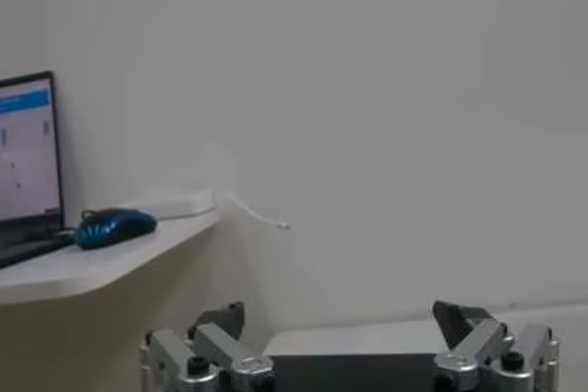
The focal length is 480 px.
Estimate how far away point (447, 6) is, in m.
0.629
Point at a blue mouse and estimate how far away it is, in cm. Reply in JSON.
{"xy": [107, 226], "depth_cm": 50.0}
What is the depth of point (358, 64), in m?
0.654
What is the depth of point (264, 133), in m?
0.684
